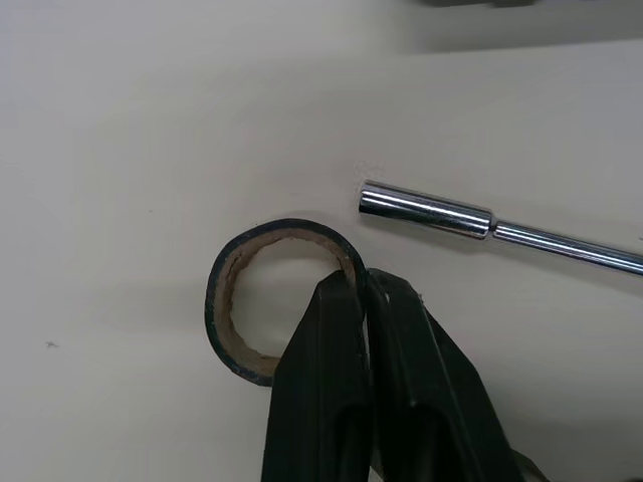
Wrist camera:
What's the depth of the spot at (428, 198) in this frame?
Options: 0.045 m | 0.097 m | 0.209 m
0.097 m
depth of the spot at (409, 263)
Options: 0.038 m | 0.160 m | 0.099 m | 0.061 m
0.099 m
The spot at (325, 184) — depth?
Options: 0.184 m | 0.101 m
0.101 m
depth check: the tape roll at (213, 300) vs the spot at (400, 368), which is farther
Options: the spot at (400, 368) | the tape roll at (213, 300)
the tape roll at (213, 300)
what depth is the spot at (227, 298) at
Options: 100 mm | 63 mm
100 mm
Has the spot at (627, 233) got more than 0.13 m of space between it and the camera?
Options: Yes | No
No
